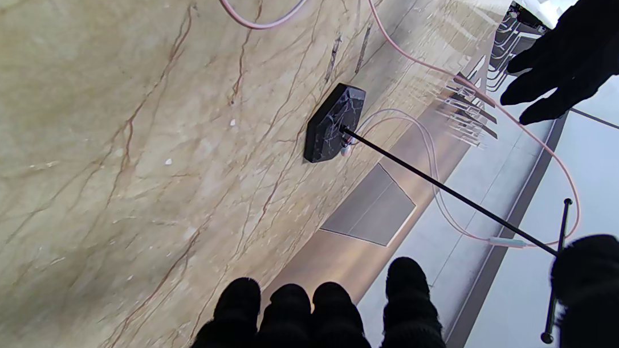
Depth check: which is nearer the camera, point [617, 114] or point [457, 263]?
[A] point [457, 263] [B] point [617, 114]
[A] point [457, 263]
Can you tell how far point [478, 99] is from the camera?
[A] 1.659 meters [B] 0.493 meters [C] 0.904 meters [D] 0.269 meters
[C] 0.904 meters
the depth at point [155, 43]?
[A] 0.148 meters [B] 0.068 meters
[A] 0.148 meters
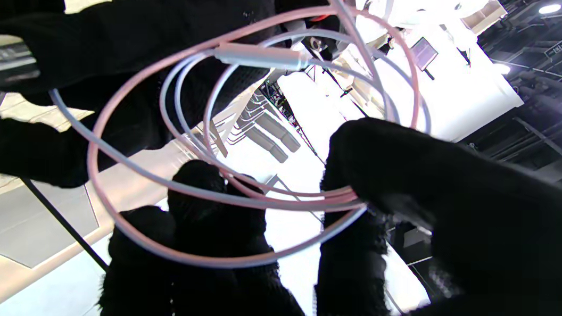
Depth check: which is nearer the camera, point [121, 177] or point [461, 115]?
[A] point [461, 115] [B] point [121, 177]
[B] point [121, 177]
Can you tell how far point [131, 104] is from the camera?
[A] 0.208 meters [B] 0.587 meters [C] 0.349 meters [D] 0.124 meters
[D] 0.124 meters
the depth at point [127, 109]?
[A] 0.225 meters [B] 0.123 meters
[B] 0.123 meters
